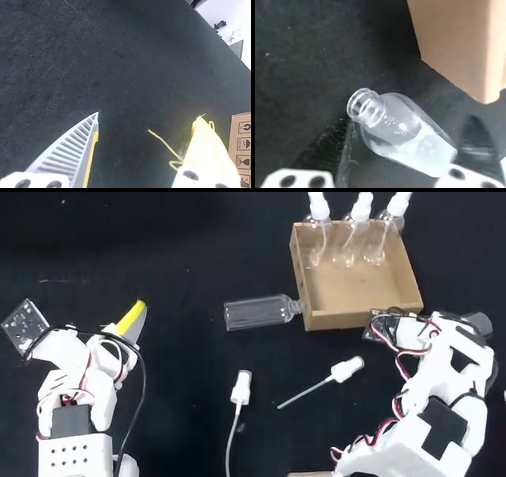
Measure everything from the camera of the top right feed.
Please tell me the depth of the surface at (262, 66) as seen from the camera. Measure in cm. 9 centimetres
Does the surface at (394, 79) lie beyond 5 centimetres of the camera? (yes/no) yes
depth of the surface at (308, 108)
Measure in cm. 11 centimetres
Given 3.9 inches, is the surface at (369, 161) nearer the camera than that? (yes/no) no
